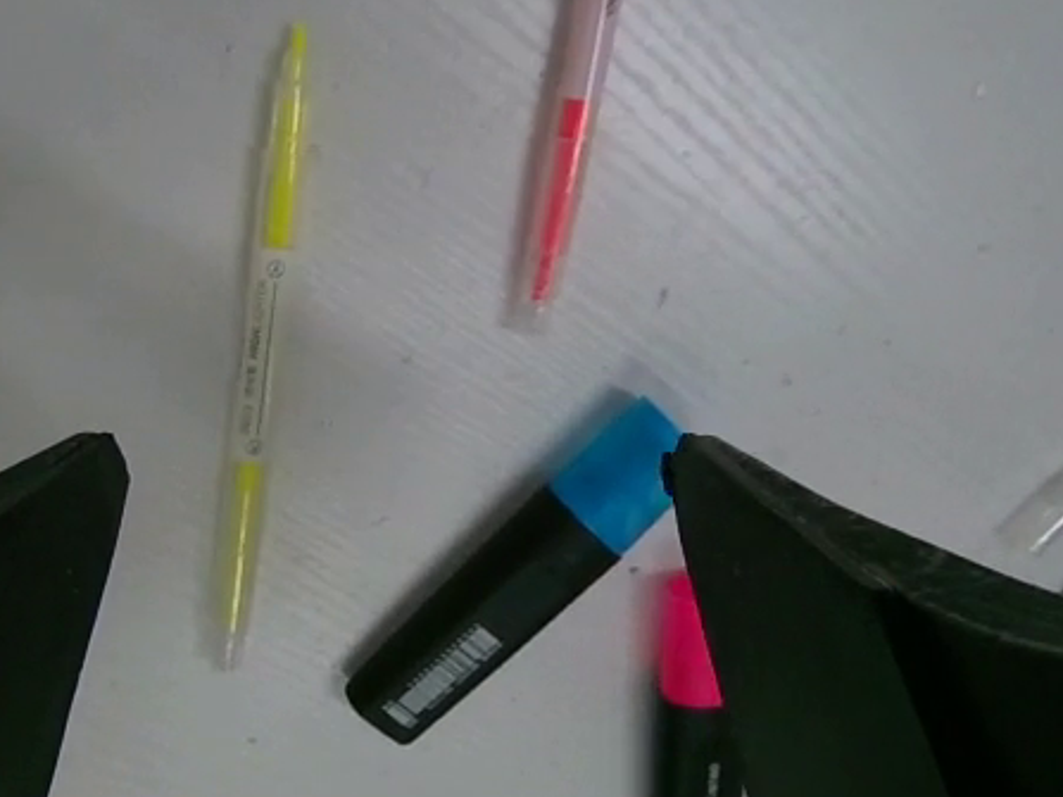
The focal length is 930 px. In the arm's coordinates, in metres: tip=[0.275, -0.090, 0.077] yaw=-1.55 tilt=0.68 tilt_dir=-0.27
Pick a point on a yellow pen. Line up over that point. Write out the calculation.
Yellow pen: pixel (269, 289)
Where the gripper would land: (343, 355)
Offset right in the image ≈ -0.016 m
Offset up in the image ≈ 0.016 m
Image right, in the arm's axes = (cos(yaw), sin(yaw)) = (cos(-1.55), sin(-1.55)) = (0.021, -1.000)
Image up, in the arm's axes = (-sin(yaw), cos(yaw)) = (1.000, 0.021)
Move = offset right * image right + offset up * image up = -0.016 * (0.021, -1.000) + 0.016 * (1.000, 0.021) = (0.016, 0.016) m
New position = tip + move = (0.275, -0.090) + (0.016, 0.016) = (0.291, -0.074) m
Distance to move = sqrt(0.016^2 + 0.016^2) = 0.023 m
Lined up before the move (within 0.02 m)? 0.023 >= 0.02, so no
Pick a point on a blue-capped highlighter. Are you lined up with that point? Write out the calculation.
Blue-capped highlighter: pixel (564, 538)
Where the gripper would land: (343, 355)
Offset right in the image ≈ 0.049 m
Offset up in the image ≈ -0.045 m
Image right, in the arm's axes = (cos(yaw), sin(yaw)) = (cos(-1.55), sin(-1.55)) = (0.021, -1.000)
Image up, in the arm's axes = (-sin(yaw), cos(yaw)) = (1.000, 0.021)
Move = offset right * image right + offset up * image up = 0.049 * (0.021, -1.000) + (-0.045) * (1.000, 0.021) = (-0.044, -0.050) m
New position = tip + move = (0.275, -0.090) + (-0.044, -0.050) = (0.231, -0.140) m
Distance to move = sqrt((-0.044)^2 + (-0.050)^2) = 0.067 m
Lined up (within 0.02 m)? 0.067 >= 0.02, so no
